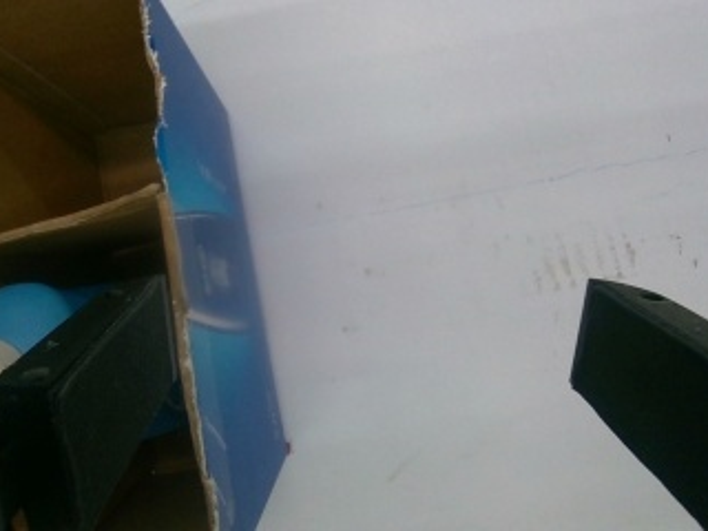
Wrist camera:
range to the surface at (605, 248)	0.322 m
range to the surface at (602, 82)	0.329 m
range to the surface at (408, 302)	0.316 m
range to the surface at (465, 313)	0.317 m
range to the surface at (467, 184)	0.322 m
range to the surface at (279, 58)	0.325 m
